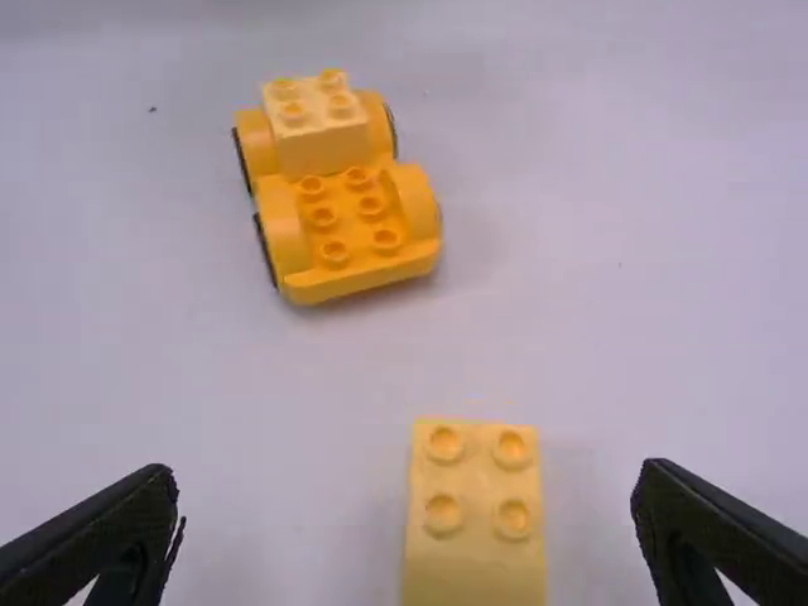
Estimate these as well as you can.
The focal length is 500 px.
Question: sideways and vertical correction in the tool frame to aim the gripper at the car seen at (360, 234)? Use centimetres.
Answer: 1.6 centimetres left; 2.3 centimetres up.

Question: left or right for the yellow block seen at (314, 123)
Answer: Left.

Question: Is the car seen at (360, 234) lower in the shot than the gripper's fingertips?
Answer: No.

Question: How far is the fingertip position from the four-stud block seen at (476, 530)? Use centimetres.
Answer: 2.5 centimetres.

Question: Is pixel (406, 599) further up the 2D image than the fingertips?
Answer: No.

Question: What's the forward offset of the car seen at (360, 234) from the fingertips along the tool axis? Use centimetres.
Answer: 8.9 centimetres.

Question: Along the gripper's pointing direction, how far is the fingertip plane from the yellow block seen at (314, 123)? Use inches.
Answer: 4.4 inches.

